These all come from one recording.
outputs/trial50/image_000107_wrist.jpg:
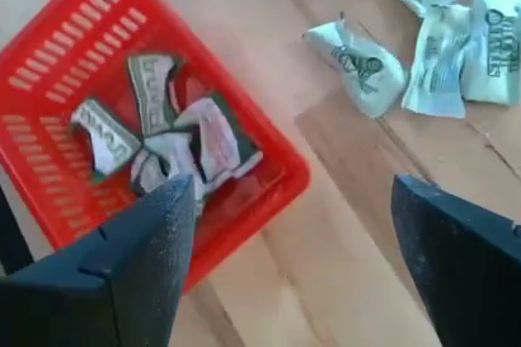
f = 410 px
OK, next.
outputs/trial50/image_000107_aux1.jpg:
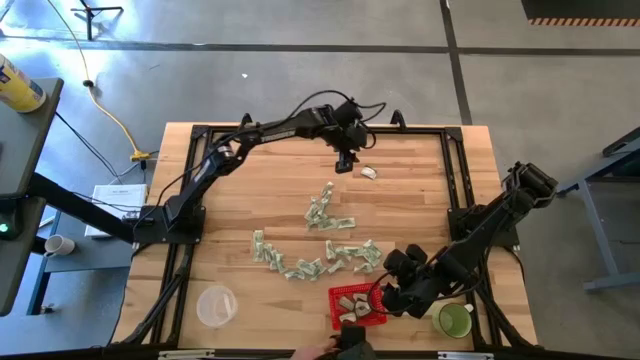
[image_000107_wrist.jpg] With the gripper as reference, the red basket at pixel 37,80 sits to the left.
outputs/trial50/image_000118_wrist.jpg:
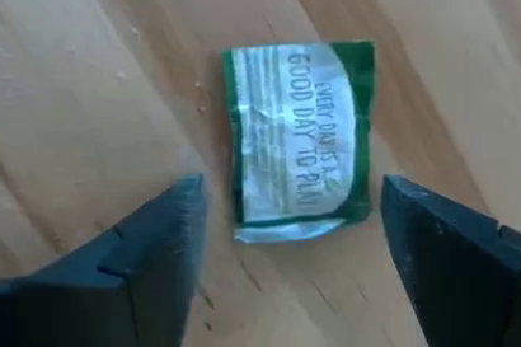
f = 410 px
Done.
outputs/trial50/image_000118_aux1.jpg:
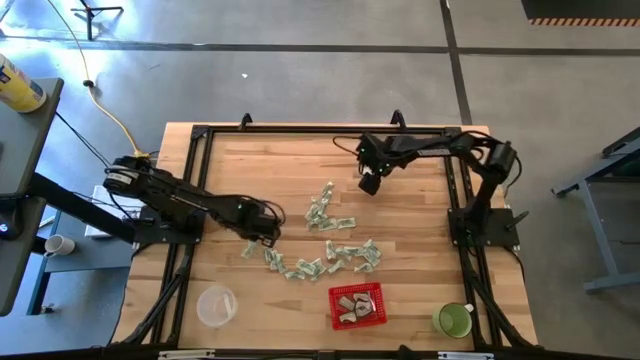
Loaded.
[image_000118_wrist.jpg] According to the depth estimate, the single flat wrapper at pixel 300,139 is 4.3 in from the camera.
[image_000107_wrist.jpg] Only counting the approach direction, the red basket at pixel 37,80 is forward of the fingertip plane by 5.0 in.
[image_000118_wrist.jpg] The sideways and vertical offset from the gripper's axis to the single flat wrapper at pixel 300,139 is 0.0 in to the right and 0.5 in up.
